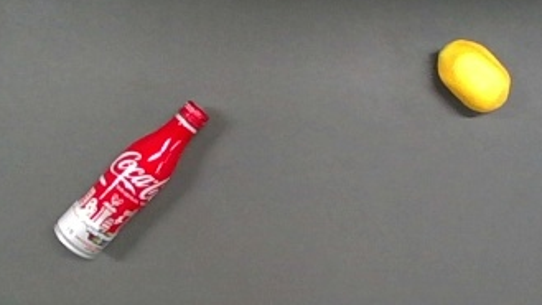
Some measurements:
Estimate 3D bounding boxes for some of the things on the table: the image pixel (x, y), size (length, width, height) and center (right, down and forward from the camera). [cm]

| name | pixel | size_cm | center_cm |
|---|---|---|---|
| yellow lemon | [468, 70] | [7.6, 5.1, 4.6] | [20.1, -7.6, 63.2] |

